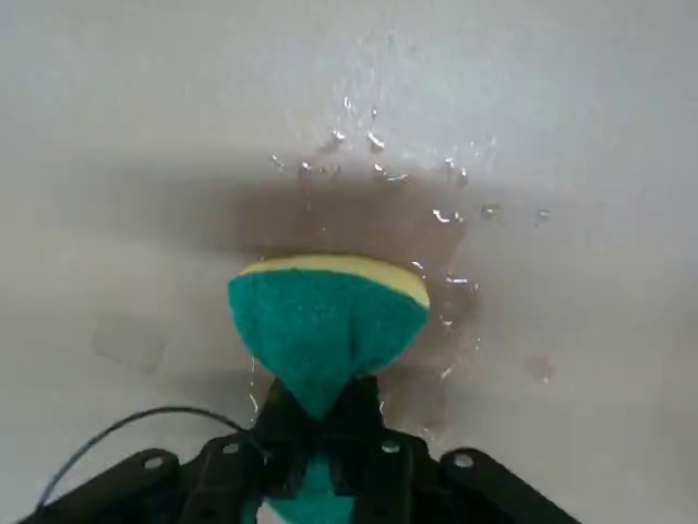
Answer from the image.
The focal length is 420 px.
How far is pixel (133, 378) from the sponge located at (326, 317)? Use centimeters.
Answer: 10.4 cm
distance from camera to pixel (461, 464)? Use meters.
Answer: 0.095 m
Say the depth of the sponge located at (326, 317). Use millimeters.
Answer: 130 mm
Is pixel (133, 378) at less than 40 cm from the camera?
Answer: yes
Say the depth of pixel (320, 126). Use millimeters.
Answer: 149 mm
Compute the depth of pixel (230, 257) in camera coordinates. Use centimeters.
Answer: 16.3 cm
